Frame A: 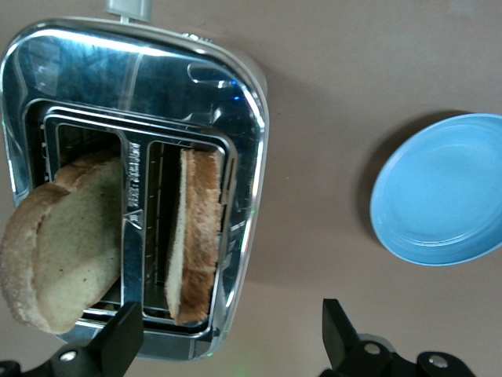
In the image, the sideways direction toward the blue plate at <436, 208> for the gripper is right.
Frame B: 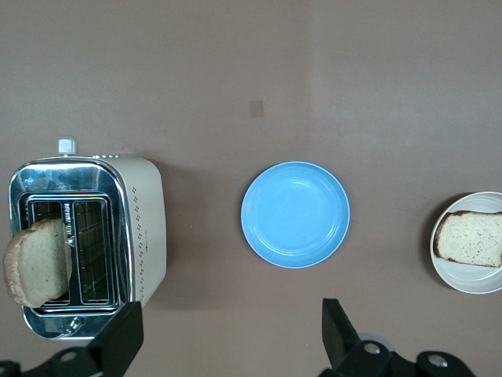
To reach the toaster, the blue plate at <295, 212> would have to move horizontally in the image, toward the left.
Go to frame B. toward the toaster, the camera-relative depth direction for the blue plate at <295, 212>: closer
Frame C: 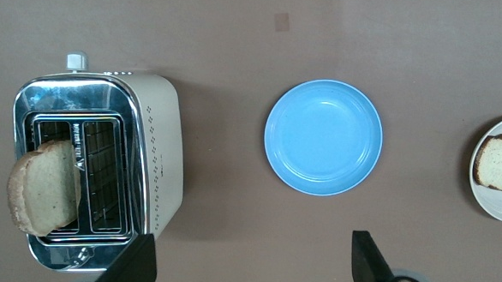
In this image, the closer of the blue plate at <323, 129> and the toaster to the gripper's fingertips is the toaster.
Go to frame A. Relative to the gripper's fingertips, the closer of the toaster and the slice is the slice.
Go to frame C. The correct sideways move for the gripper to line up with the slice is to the left.
